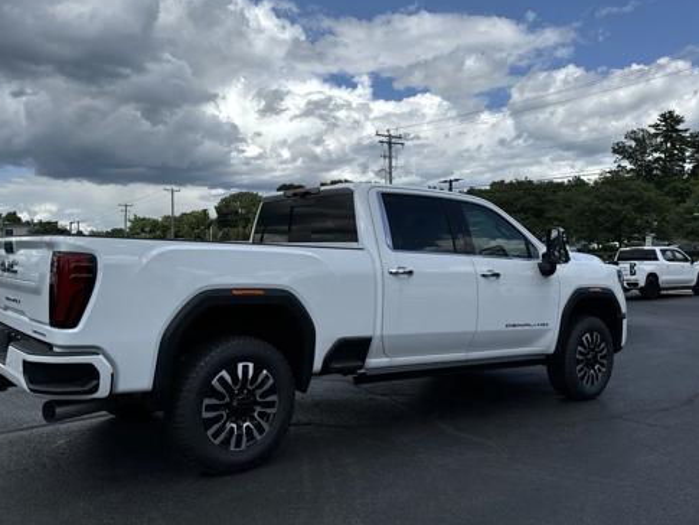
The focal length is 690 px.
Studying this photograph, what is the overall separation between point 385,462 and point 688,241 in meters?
59.5

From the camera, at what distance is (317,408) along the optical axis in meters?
6.46

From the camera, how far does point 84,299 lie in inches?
151

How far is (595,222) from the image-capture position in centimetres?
5222

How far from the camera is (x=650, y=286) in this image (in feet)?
74.7

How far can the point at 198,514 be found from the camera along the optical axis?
3.86 meters

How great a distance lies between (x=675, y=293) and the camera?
87.5 ft

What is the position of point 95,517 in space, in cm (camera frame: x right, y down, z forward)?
(-141, 141, 380)

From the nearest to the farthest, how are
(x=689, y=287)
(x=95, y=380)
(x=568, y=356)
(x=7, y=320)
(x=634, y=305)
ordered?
(x=95, y=380)
(x=7, y=320)
(x=568, y=356)
(x=634, y=305)
(x=689, y=287)

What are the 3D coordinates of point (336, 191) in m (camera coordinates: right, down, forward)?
(-0.11, -0.59, 5.62)

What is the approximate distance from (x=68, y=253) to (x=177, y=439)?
1.31 meters

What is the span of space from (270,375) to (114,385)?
3.44ft

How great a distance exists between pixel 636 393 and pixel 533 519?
4069 millimetres

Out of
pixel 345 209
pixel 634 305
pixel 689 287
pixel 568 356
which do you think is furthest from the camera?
pixel 689 287

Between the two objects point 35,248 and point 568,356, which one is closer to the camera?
point 35,248

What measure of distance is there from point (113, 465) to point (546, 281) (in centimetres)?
404

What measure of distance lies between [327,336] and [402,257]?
931 millimetres

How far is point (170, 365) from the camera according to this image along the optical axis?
414 centimetres

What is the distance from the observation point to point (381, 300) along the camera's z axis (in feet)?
16.7

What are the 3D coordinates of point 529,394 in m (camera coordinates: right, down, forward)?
(1.86, 1.36, 7.25)

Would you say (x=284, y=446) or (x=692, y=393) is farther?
(x=692, y=393)

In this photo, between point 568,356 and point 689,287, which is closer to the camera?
point 568,356

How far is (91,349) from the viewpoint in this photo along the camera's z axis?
3.82 m
